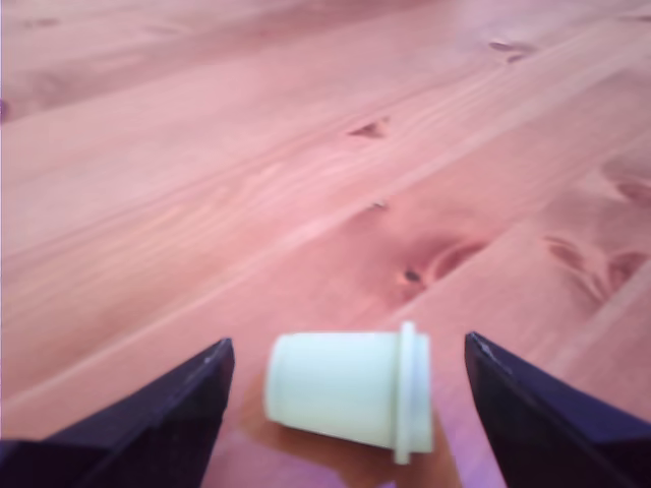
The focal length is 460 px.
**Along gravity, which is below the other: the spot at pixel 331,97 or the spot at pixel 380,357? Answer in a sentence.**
Of the spot at pixel 331,97 and the spot at pixel 380,357, the spot at pixel 331,97 is lower.

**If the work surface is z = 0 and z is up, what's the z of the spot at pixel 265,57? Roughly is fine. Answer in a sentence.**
Measured up from the work surface, the spot at pixel 265,57 is at 0 cm.

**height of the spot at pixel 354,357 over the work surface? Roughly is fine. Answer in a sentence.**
Relative to the work surface, the height of the spot at pixel 354,357 is 3 cm.

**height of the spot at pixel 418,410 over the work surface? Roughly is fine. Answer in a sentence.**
The spot at pixel 418,410 is 3 cm above the work surface.

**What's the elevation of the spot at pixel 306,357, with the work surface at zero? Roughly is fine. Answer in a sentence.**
The spot at pixel 306,357 is 2 cm above the work surface.

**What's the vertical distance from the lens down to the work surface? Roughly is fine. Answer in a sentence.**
The lens's height over the work surface is 14 cm.

